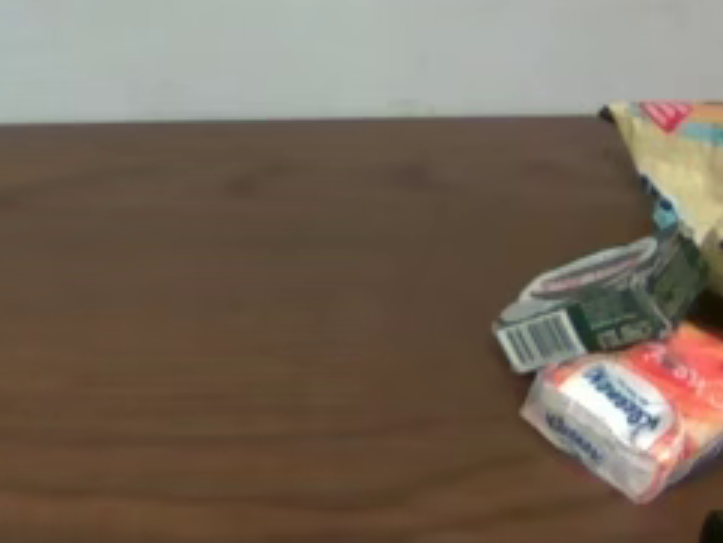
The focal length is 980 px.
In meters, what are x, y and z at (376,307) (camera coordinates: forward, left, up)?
(0.442, -0.005, -0.016)

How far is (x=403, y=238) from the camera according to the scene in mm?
497

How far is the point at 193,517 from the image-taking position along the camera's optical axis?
0.325 meters

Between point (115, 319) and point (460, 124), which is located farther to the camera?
point (460, 124)

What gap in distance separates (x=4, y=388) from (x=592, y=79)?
1.322 feet

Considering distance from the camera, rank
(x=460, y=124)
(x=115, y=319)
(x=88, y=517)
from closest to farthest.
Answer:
(x=88, y=517) < (x=115, y=319) < (x=460, y=124)

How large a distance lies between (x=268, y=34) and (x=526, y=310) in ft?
0.884

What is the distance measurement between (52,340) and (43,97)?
24.1 centimetres

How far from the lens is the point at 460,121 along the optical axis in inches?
24.62

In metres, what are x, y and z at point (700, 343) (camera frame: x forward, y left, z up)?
(0.383, -0.119, -0.026)

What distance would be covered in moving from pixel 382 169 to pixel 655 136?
14.0 cm

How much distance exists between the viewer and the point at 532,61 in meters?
0.609

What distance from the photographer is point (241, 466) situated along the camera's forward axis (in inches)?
13.74

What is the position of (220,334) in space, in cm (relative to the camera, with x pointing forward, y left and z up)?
(41.5, 6.1, -2.7)

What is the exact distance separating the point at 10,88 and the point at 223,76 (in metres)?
0.134

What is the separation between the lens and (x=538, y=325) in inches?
15.29

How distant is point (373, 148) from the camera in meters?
0.585

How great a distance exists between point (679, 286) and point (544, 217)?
5.75 inches

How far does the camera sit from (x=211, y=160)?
0.561m

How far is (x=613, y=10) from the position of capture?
0.596 m

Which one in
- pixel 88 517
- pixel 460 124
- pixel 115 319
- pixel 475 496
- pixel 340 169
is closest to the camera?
pixel 88 517

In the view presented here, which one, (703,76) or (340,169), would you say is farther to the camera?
(703,76)
